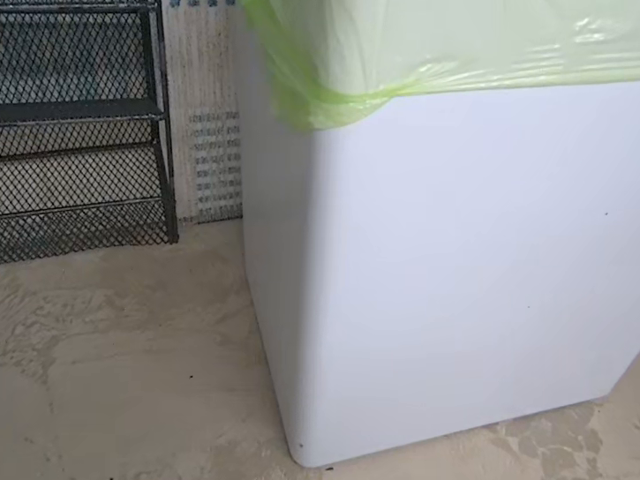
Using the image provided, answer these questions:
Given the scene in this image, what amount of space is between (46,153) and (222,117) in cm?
15.0

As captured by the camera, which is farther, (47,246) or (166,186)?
(47,246)

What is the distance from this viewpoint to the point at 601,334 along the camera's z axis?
1.276ft

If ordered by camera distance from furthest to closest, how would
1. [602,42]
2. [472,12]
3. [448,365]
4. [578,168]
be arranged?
[448,365] > [578,168] > [602,42] > [472,12]

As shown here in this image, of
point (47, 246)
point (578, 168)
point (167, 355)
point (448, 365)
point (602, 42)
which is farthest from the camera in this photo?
point (47, 246)

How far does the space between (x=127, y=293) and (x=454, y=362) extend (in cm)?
28.7

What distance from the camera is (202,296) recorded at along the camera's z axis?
1.678 feet

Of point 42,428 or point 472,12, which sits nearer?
point 472,12

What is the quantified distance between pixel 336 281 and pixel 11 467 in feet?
0.88

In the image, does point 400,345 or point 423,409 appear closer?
point 400,345

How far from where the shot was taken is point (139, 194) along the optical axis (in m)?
0.53

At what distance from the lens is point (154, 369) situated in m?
0.46

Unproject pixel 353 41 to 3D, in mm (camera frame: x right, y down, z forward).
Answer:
(11, -64, 203)

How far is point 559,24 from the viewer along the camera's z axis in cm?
21.8

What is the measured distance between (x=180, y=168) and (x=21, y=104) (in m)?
0.14

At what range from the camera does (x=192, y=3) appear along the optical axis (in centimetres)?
48.2

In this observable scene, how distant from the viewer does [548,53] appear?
225 mm

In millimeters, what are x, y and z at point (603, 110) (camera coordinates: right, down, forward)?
(122, -52, 252)

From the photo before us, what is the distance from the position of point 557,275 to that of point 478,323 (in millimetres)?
50

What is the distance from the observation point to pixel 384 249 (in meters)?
0.27

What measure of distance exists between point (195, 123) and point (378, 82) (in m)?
0.36

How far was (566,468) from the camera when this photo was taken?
1.388 ft

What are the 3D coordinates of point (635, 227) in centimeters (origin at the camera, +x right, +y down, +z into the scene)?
(17.0, -0.7, 31.6)
